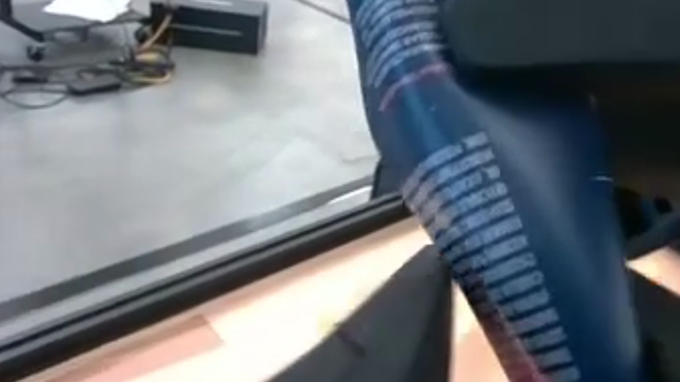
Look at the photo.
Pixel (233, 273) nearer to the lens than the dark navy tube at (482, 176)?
No.

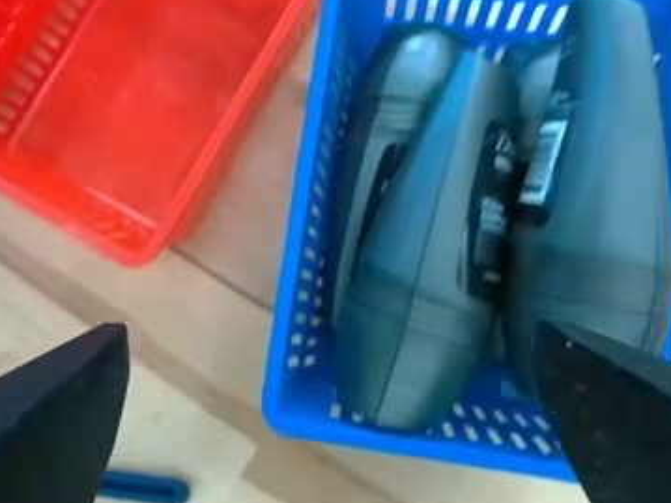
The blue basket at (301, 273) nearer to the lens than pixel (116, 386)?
No.

